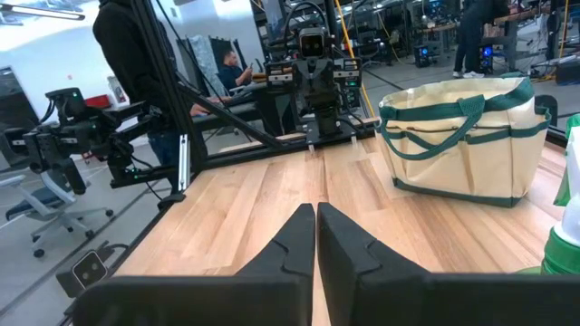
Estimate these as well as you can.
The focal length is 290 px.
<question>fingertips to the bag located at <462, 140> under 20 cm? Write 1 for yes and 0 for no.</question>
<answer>0</answer>
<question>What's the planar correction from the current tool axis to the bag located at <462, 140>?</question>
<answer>right: 20.0 cm and down: 4.1 cm</answer>
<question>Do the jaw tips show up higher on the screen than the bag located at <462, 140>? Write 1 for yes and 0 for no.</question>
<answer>0</answer>
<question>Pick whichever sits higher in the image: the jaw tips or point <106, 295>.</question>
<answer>the jaw tips</answer>
